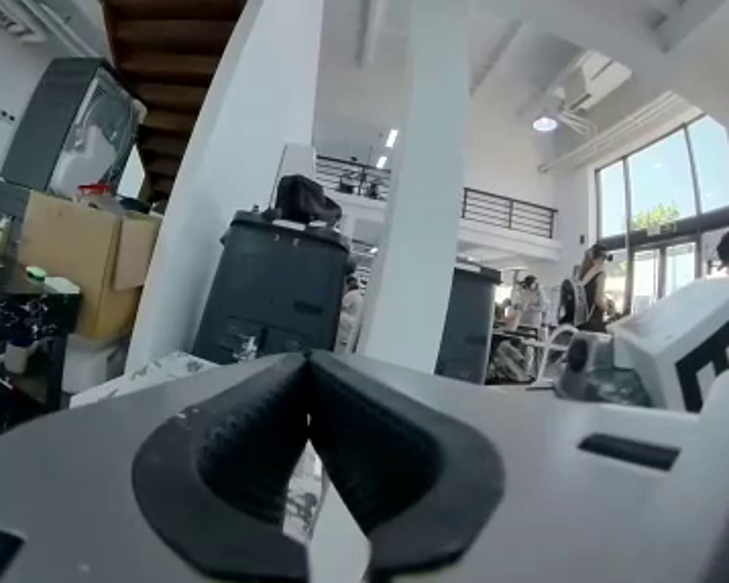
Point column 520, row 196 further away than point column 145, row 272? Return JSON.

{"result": true}

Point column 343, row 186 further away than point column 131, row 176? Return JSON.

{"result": true}

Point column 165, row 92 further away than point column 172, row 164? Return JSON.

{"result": false}

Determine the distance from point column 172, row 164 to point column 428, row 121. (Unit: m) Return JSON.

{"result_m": 2.75}

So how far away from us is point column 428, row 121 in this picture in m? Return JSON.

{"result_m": 0.92}

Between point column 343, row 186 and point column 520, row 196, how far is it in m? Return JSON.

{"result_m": 3.92}

